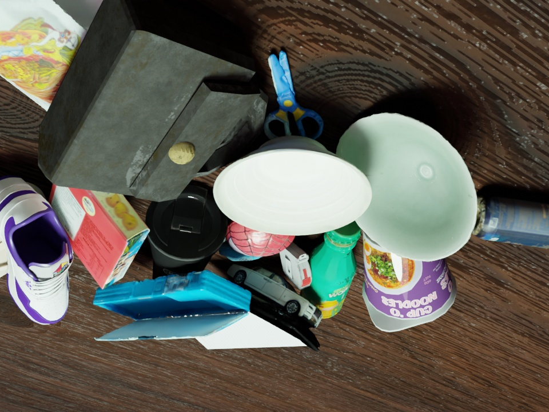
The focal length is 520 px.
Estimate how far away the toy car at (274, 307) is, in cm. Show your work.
Opposite edges: (227, 270), (318, 325)
Physical span ≈ 16.0 cm
Apparent span = √((318 − 227)² + (325 − 270)²) = 106 px
Distance = focal length × physical span / apparent span = 520 × 16.0 / 106 = 78.5 cm
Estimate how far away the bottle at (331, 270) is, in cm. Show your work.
Opposite edges: (351, 222), (327, 318)
Physical span ≈ 14.0 cm
Apparent span = √((351 − 327)² + (318 − 222)²) = 99 px
Distance = focal length × physical span / apparent span = 520 × 14.0 / 99 = 73.5 cm
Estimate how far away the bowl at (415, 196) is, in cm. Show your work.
Opposite edges: (407, 116), (407, 258)
Physical span ≈ 15.4 cm
Apparent span = 258 − 116 = 142 px
Distance = focal length × physical span / apparent span = 520 × 15.4 / 142 = 56.4 cm
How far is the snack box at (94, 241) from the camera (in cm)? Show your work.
Opposite edges: (53, 184), (122, 278)
Physical span ≈ 15.3 cm
Apparent span = √((122 − 53)² + (278 − 184)²) = 117 px
Distance = focal length × physical span / apparent span = 520 × 15.3 / 117 = 68.0 cm
